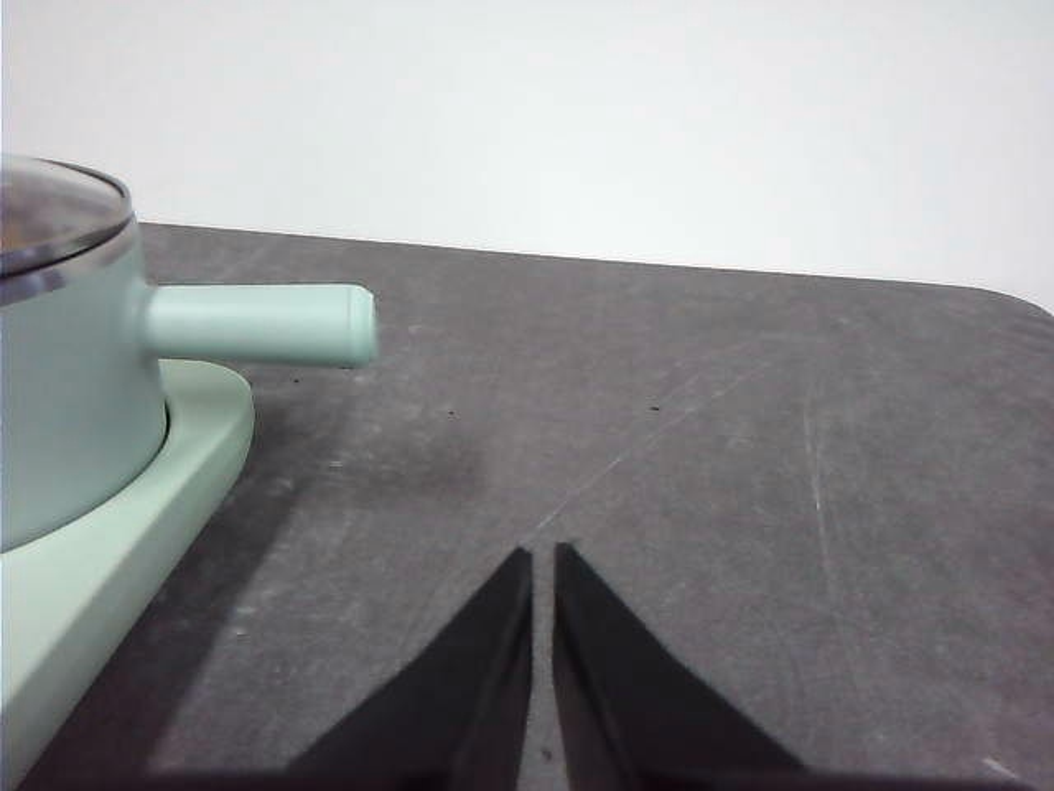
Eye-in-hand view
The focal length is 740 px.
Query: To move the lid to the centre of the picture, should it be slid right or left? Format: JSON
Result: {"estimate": "right"}
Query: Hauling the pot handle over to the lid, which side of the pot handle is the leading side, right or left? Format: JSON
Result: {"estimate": "left"}
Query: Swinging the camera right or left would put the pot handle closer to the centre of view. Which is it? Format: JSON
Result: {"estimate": "left"}
